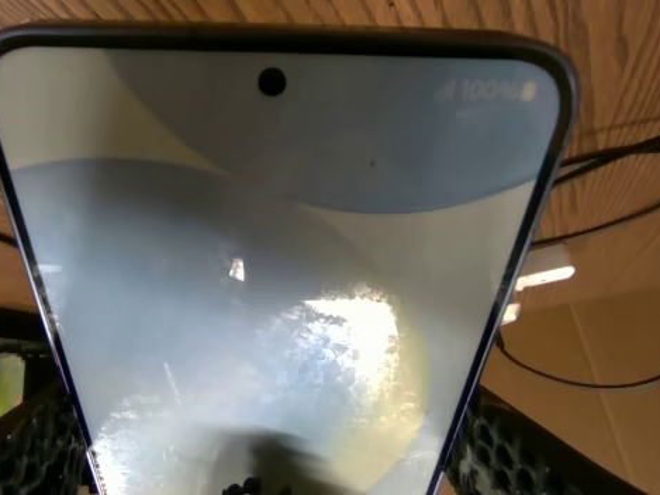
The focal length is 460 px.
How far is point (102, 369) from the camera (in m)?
0.09
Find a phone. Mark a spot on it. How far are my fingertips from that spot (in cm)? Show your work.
Where the fingertips would meet: pixel (272, 404), depth: about 9.5 cm
Phone: pixel (277, 184), depth: about 6.6 cm
Forward = object depth - fingertip depth = 6.6 - 9.5 = -2.9 cm
Right of the fingertips: about 0.1 cm
Down from the fingertips: about -4.2 cm
Total distance = sqrt(forward^2 + right^2 + down^2) = sqrt((-2.9)^2 + 0.1^2 + (-4.2)^2) = 5.1 cm
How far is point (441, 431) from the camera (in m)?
0.09
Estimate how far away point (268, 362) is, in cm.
8.3
